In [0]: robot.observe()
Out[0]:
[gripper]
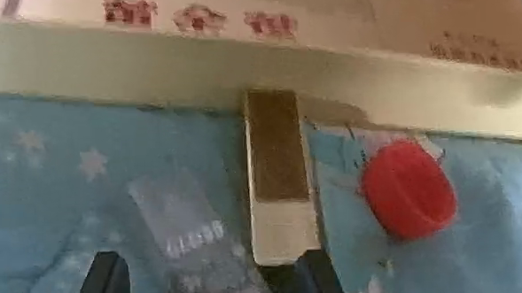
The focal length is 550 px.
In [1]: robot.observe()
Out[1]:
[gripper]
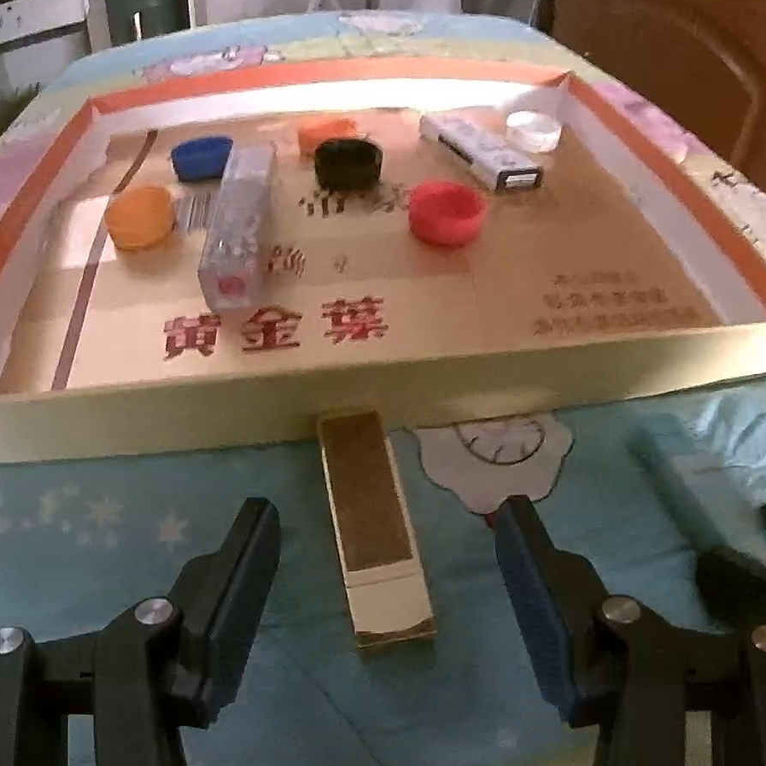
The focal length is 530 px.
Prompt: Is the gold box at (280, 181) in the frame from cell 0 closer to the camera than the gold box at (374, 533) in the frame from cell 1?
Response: no

